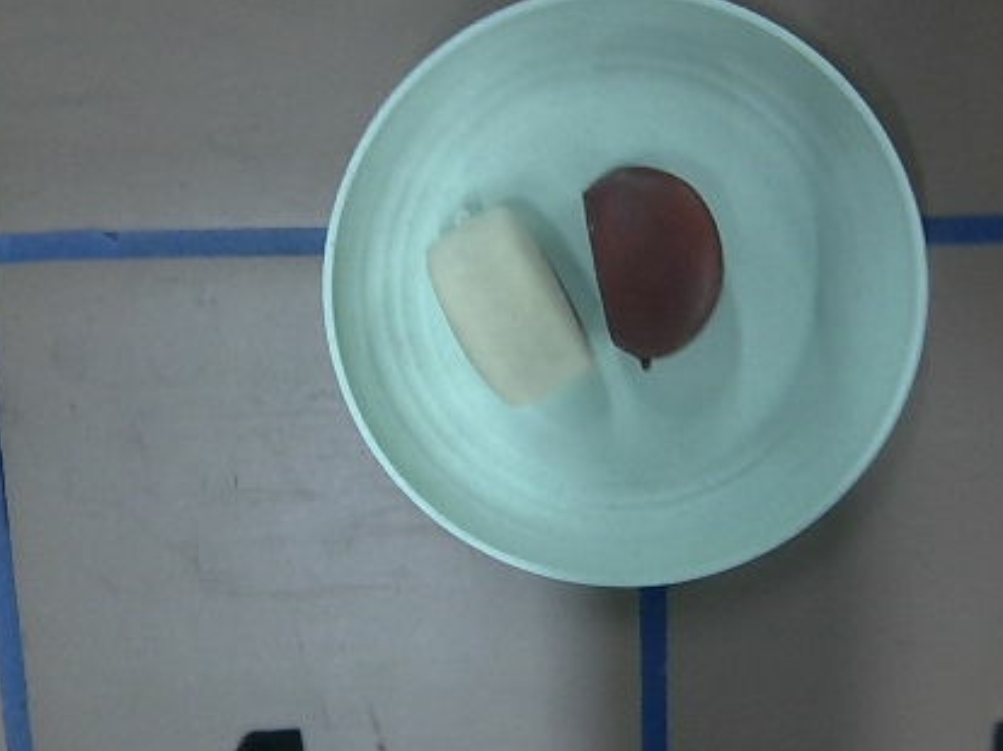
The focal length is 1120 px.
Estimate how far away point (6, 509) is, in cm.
39.6
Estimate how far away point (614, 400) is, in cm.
38.3
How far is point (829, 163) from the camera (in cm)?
36.2
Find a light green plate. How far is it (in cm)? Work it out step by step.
Position in the image: (662, 473)
Endpoints: (325, 285), (926, 285)
Apparent size = 926 - 325 = 601 px
Real size ~ 19.2 cm
Depth = focal length * real size / apparent size = 1120 * 19.2 / 601 = 35.8 cm
